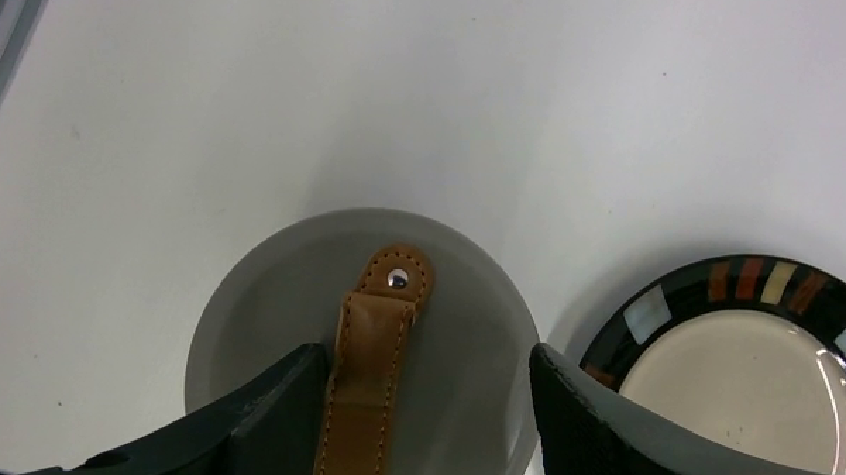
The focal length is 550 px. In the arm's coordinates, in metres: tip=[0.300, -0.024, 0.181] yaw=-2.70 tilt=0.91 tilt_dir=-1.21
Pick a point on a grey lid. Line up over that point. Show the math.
Grey lid: pixel (464, 434)
Going straight down, the gripper lands at: (419, 353)
Offset right in the picture ≈ 0.014 m
Offset up in the picture ≈ -0.025 m
Picture right, in the arm's axes = (cos(yaw), sin(yaw)) = (cos(-2.70), sin(-2.70)) = (-0.904, -0.427)
Picture up, in the arm's axes = (-sin(yaw), cos(yaw)) = (0.427, -0.904)
Move = offset right × picture right + offset up × picture up = 0.014 × (-0.904, -0.427) + (-0.025) × (0.427, -0.904) = (-0.023, 0.017) m
New position = tip + move = (0.300, -0.024) + (-0.023, 0.017) = (0.277, -0.007) m
Distance to move = √((-0.023)² + 0.017²) = 0.029 m
Already lined up (within 0.02 m)? 0.029 ≥ 0.02, so no
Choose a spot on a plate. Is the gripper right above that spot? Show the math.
Plate: pixel (740, 348)
Going straight down, the gripper lands at: (419, 353)
Offset right in the picture ≈ 0.202 m
Offset up in the picture ≈ -0.014 m
Picture right, in the arm's axes = (cos(yaw), sin(yaw)) = (cos(-2.70), sin(-2.70)) = (-0.904, -0.427)
Picture up, in the arm's axes = (-sin(yaw), cos(yaw)) = (0.427, -0.904)
Move = offset right × picture right + offset up × picture up = 0.202 × (-0.904, -0.427) + (-0.014) × (0.427, -0.904) = (-0.189, -0.074) m
New position = tip + move = (0.300, -0.024) + (-0.189, -0.074) = (0.111, -0.098) m
Distance to move = √((-0.189)² + (-0.074)²) = 0.203 m
Lined up (within 0.02 m)? 0.203 ≥ 0.02, so no
